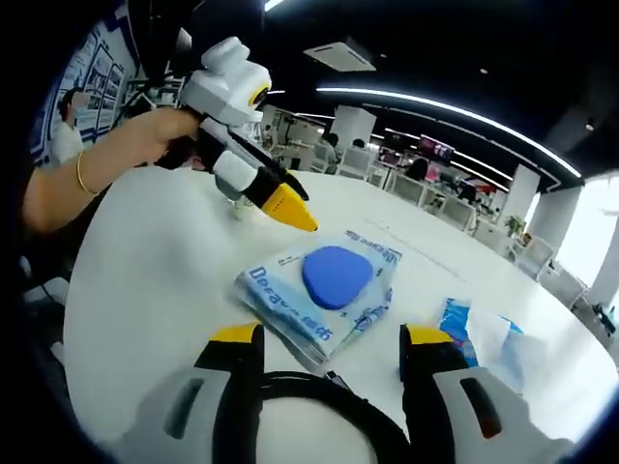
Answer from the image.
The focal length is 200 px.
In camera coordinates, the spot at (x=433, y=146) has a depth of 278 centimetres.
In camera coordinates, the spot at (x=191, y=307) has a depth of 14 centimetres.
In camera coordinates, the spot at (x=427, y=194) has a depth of 242 centimetres.
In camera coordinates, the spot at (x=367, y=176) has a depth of 312 centimetres.
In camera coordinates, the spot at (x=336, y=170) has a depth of 324 centimetres.
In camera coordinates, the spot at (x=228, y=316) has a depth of 15 centimetres.
